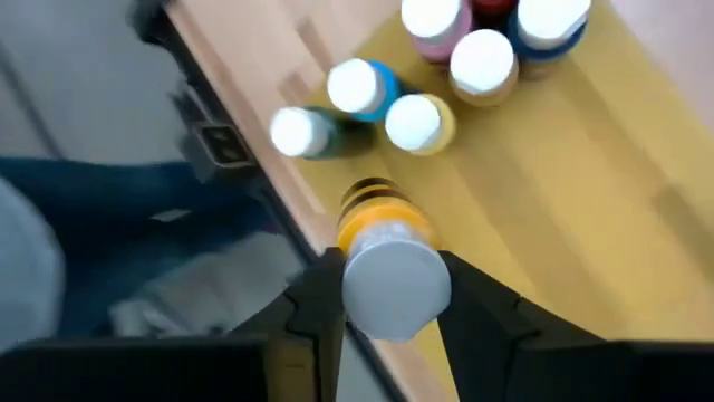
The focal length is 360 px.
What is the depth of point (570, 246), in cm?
24.7
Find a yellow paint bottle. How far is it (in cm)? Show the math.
Pixel: (397, 279)
Edge pixels: (346, 263), (439, 254)
Apparent size = sqrt((439 - 346)**2 + (263 - 254)**2) = 93 px
Real size ~ 2.2 cm
Depth = focal length * real size / apparent size = 360 * 2.2 / 93 = 8.5 cm
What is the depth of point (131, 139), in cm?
152.1
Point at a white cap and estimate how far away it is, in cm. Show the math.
Pixel: (482, 57)
Edge pixels: (455, 48), (509, 75)
Apparent size = sqrt((509 - 455)**2 + (75 - 48)**2) = 60 px
Real size ~ 2.7 cm
Depth = focal length * real size / apparent size = 360 * 2.7 / 60 = 16.2 cm
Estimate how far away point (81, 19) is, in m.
1.544
